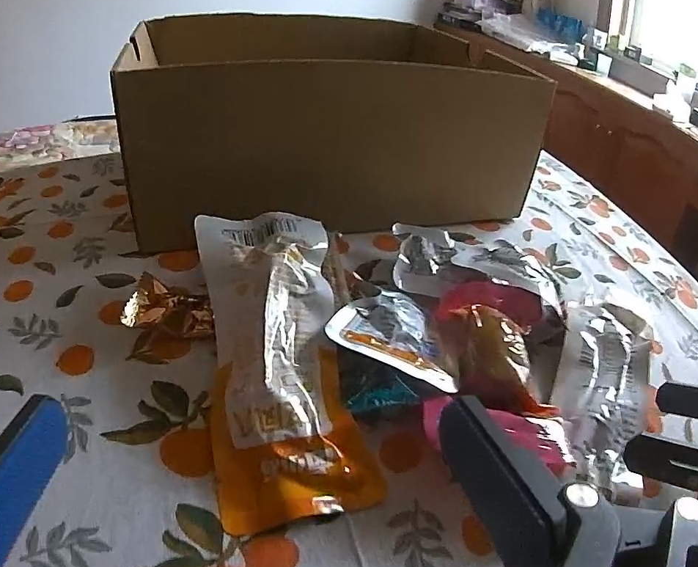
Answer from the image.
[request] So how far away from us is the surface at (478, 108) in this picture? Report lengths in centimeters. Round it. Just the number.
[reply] 28
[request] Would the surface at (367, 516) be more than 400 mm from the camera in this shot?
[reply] no
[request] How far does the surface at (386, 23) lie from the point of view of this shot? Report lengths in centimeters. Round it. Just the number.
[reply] 44
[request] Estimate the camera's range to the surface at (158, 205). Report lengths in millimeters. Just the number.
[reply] 251
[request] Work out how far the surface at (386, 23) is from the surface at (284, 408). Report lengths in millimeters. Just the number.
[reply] 433
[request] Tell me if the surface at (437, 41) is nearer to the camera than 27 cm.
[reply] no
